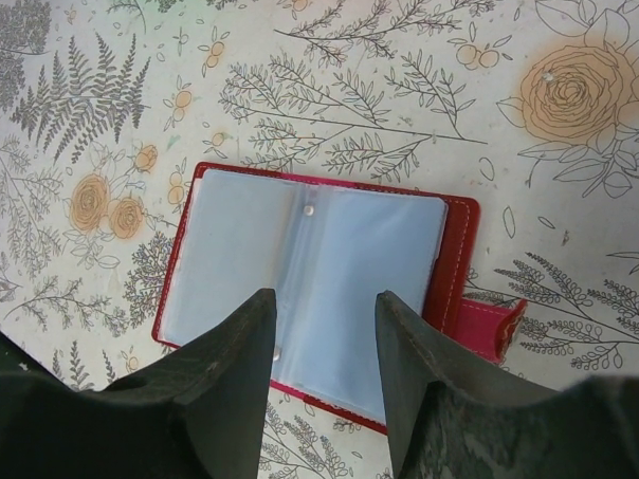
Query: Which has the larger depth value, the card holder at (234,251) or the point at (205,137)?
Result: The point at (205,137)
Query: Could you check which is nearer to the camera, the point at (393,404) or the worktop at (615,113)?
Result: The point at (393,404)
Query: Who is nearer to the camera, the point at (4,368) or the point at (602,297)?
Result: The point at (602,297)
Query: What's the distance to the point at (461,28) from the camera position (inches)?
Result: 8.1 inches
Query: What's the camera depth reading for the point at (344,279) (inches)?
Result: 8.0 inches
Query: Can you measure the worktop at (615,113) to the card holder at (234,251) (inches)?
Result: 6.9 inches
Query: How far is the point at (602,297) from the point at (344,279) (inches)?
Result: 4.0 inches
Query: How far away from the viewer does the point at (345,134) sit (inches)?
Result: 8.9 inches
